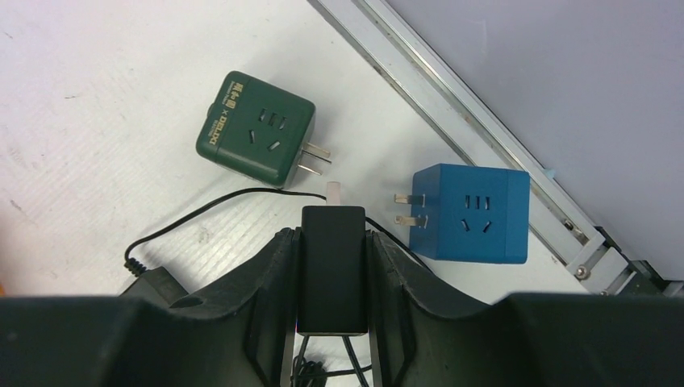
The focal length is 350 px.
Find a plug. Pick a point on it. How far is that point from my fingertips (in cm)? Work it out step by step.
Where the fingertips would meet: at (332, 236), depth ≈ 14.9 cm
Plug: at (257, 129), depth ≈ 20.5 cm
Forward = object depth - fingertip depth = 20.5 - 14.9 = 5.6 cm
Right of the fingertips ≈ -4.5 cm
Down from the fingertips ≈ -5.5 cm
Total distance = sqrt(forward^2 + right^2 + down^2) = sqrt(5.6^2 + (-4.5)^2 + (-5.5)^2) = 9.0 cm
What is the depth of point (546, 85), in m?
0.26
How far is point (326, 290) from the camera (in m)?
0.12
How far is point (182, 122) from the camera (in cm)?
25.8
